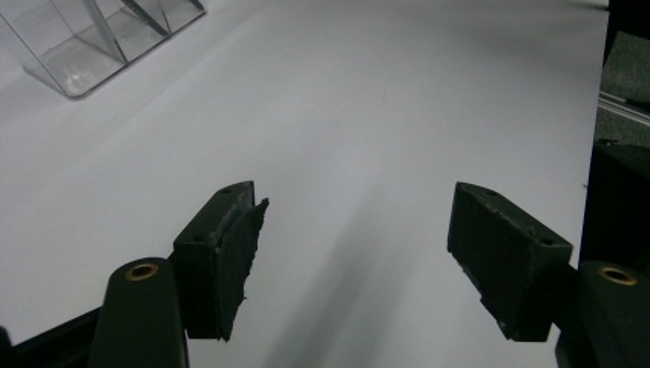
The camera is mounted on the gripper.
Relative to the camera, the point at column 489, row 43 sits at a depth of 27.6 centimetres.
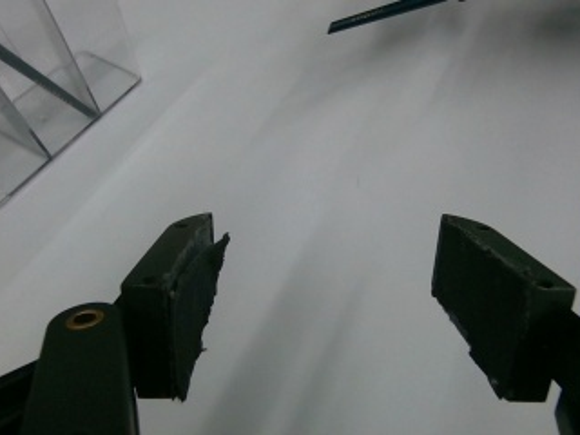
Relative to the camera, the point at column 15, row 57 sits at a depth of 18.5 centimetres.
